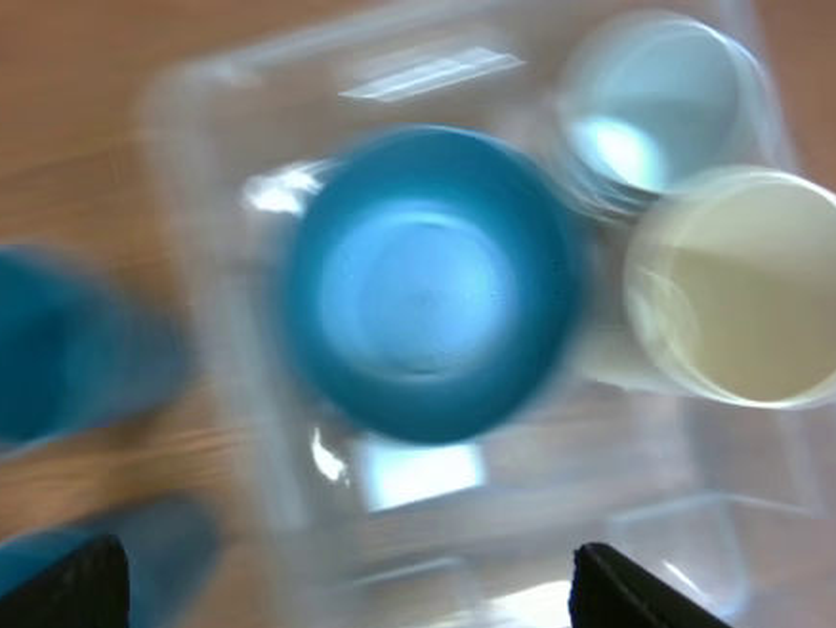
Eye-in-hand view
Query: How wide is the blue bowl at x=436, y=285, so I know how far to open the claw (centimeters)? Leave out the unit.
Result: 16.1
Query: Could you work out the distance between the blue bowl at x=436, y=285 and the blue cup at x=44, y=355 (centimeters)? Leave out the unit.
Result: 23.4
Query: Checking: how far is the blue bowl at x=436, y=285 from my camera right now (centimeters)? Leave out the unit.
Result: 38.4
